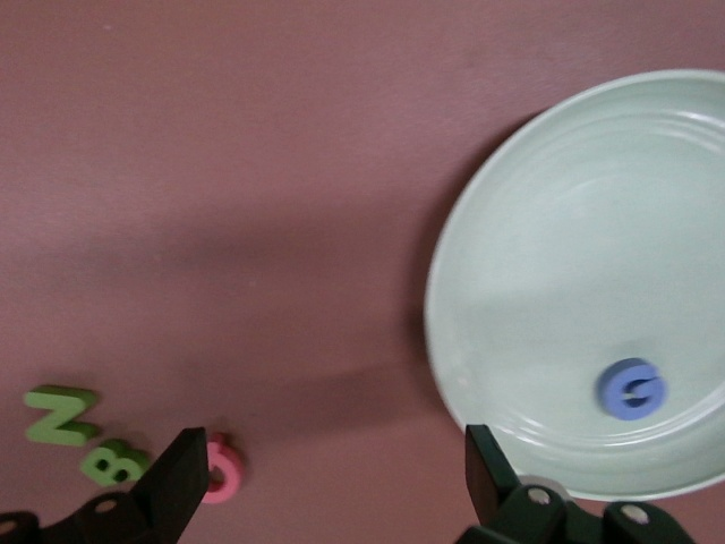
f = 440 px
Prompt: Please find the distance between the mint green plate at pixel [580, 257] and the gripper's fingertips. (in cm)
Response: Around 14.3 cm.

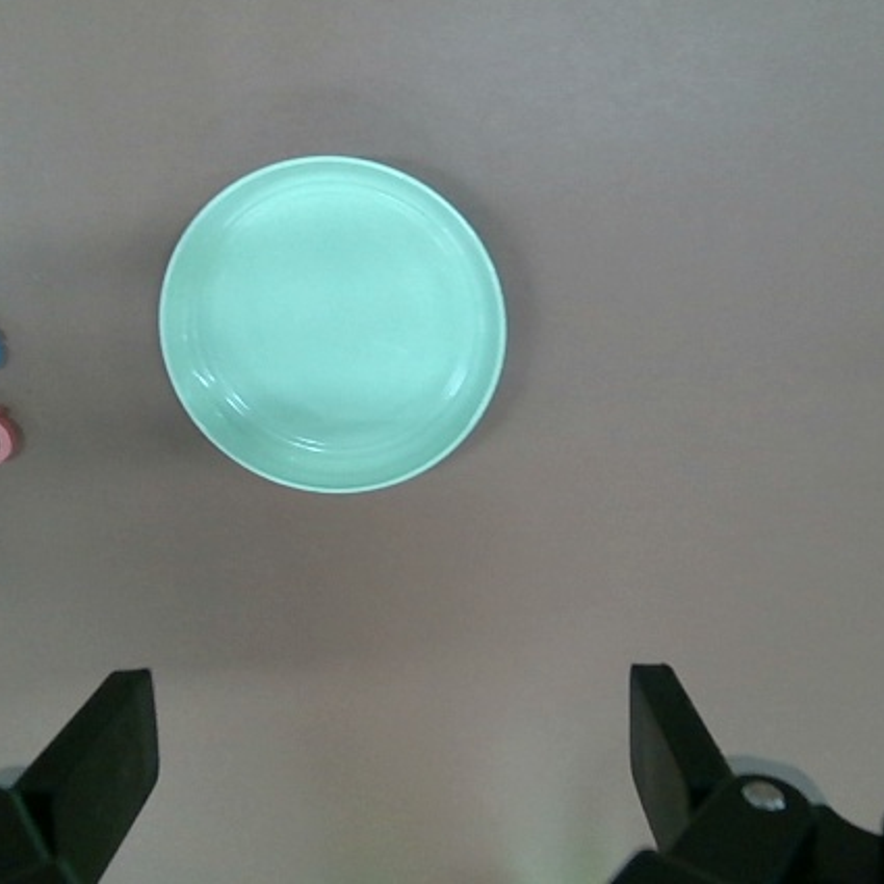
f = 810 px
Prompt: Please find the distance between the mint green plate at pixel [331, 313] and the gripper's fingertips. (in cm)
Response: Around 34.1 cm.

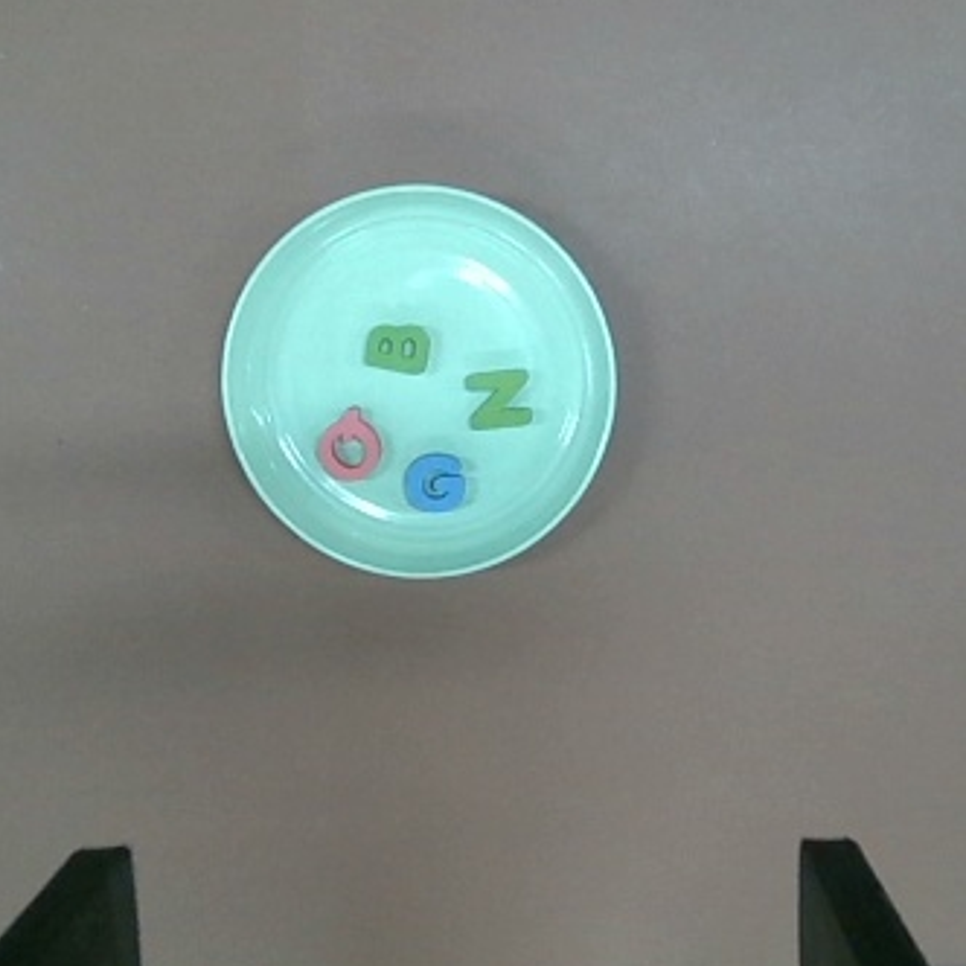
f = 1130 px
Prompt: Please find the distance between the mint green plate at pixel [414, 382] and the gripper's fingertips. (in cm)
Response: Around 43.9 cm.

